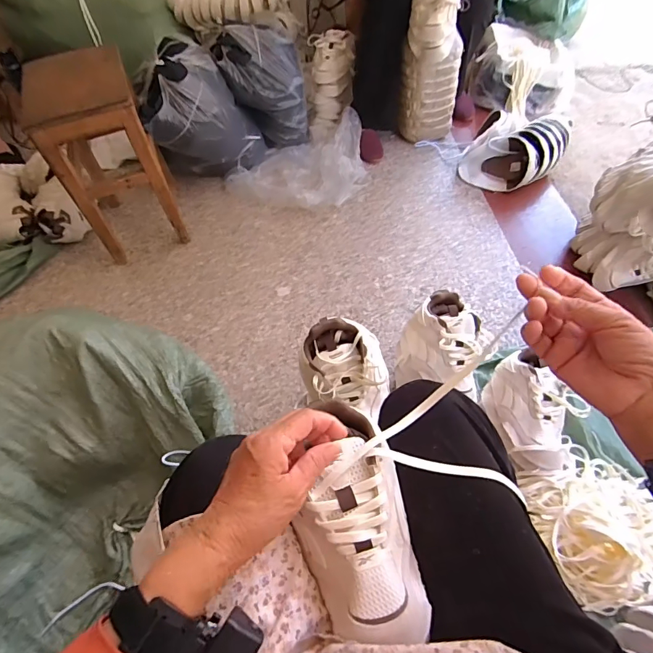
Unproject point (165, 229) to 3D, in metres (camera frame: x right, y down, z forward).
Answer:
(-0.488, -0.295, 1.267)

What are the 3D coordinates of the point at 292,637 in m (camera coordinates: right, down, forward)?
(-0.027, 0.253, 0.339)

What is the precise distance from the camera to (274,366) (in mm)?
969

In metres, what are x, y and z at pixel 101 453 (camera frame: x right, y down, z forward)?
(-0.413, 0.233, 0.768)

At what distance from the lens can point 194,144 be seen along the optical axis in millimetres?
1217

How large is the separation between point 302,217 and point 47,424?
863mm

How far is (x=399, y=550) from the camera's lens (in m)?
0.379

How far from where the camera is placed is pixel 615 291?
104.7cm

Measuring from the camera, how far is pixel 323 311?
41.67 inches

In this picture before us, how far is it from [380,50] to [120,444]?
1.400 meters

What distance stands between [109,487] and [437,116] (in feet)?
4.705

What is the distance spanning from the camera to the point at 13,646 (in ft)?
2.068

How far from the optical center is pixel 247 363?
97.9 cm

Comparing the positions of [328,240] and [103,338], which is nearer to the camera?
[103,338]

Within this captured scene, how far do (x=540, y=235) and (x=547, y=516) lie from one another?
808 millimetres

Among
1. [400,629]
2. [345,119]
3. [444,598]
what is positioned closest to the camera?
[400,629]

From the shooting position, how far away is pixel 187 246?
122.5 centimetres

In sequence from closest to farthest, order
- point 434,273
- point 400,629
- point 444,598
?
point 400,629
point 444,598
point 434,273

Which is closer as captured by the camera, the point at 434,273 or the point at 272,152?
the point at 434,273

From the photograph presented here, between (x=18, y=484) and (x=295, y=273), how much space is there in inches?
29.26

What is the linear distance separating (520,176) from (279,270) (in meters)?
0.803

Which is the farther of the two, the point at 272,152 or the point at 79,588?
the point at 272,152

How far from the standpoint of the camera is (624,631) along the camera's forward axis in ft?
2.067
